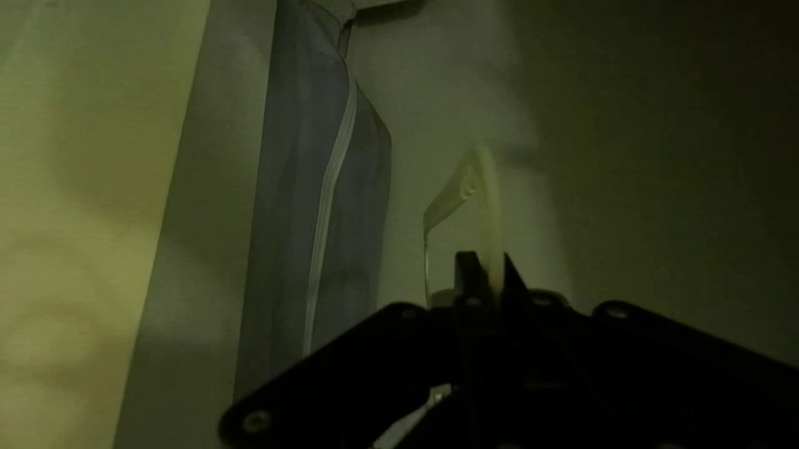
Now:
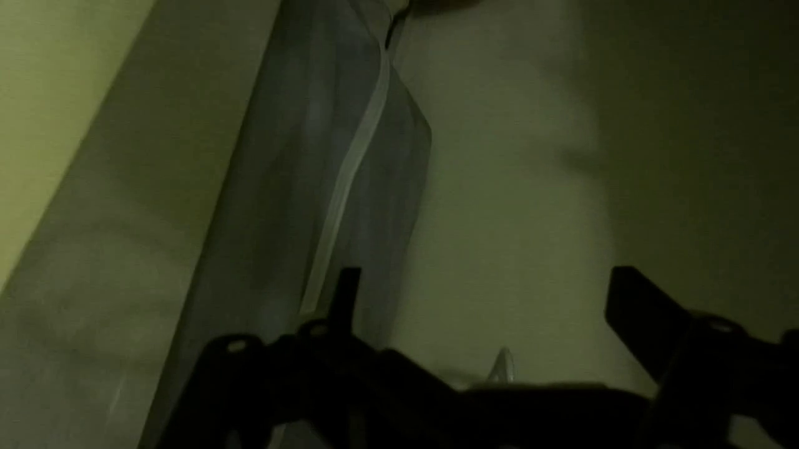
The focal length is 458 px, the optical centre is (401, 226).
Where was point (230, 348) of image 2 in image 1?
on the gripper
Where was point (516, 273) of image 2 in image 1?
hidden
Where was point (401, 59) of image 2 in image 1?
[350, 65]
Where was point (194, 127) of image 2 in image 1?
[230, 161]
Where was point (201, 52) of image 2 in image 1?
[227, 92]
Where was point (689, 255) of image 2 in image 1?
[621, 236]
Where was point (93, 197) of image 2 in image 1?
[179, 235]
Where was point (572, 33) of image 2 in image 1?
[506, 40]
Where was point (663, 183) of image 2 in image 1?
[595, 174]
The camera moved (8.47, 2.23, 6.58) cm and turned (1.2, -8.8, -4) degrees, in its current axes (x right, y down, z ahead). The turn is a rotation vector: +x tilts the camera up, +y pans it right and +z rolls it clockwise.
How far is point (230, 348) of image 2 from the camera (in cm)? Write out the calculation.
Same point in image 1: it moves with the camera, so can't triangulate
Depth ≈ 10.7 cm
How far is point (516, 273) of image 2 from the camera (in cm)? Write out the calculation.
Same point in image 1: hidden, so can't triangulate
Depth ≈ 81.2 cm
